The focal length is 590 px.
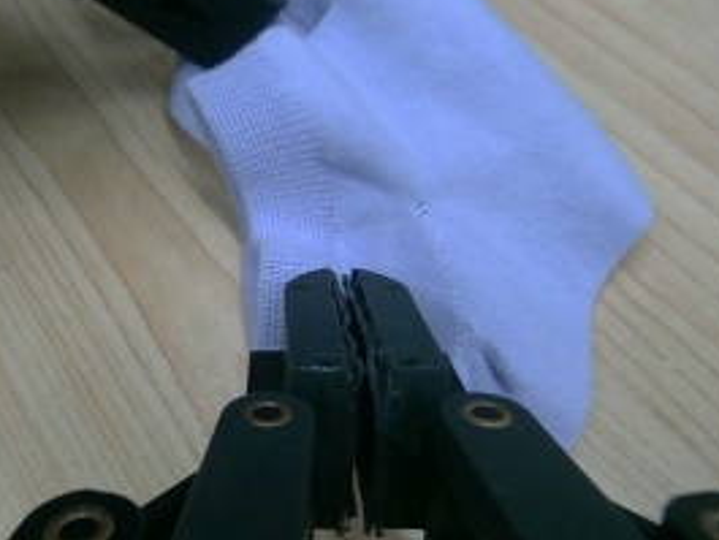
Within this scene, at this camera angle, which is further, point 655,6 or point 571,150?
point 655,6

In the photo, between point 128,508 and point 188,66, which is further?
point 188,66

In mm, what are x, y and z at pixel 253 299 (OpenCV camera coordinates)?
(-20, 6, 107)

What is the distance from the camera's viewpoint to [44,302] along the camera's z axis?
117 mm

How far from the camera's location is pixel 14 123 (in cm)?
13.8

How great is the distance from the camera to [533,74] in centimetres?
11.2

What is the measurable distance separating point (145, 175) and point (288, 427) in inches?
3.49

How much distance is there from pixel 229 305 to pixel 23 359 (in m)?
0.043

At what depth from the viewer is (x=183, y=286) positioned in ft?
0.396

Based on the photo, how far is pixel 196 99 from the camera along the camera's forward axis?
4.38 inches

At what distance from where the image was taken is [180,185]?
132 mm

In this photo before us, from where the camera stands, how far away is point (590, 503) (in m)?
0.057

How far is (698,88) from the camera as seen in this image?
0.155 metres

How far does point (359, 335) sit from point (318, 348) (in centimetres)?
1.2

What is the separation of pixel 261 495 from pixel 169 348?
0.216 feet

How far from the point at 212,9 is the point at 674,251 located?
0.111 m

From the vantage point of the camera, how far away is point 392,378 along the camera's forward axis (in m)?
0.074

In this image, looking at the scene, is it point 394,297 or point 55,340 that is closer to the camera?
point 394,297

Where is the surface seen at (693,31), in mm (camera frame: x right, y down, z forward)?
(85, -62, 164)

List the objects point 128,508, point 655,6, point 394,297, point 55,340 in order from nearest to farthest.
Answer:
point 128,508 < point 394,297 < point 55,340 < point 655,6

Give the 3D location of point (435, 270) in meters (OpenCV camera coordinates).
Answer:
(0.012, 0.000, 0.098)

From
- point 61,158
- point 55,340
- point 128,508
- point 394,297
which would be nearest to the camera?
point 128,508

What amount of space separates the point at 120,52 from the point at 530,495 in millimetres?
146
